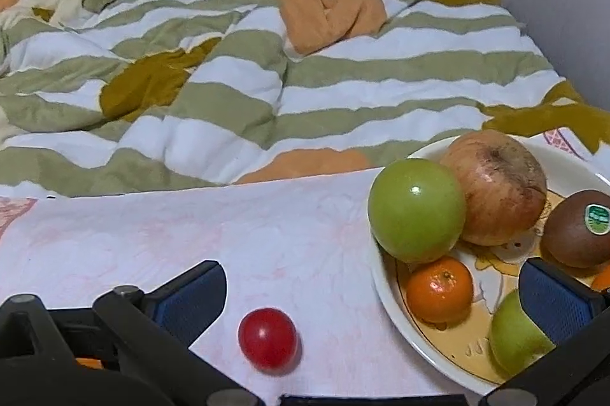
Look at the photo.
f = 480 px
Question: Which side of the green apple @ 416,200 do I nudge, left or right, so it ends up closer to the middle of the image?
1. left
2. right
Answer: 2

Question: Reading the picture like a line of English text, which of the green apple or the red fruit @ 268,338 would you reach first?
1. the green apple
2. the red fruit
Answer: 2

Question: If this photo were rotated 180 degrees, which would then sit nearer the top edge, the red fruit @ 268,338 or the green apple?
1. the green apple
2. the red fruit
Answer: 2

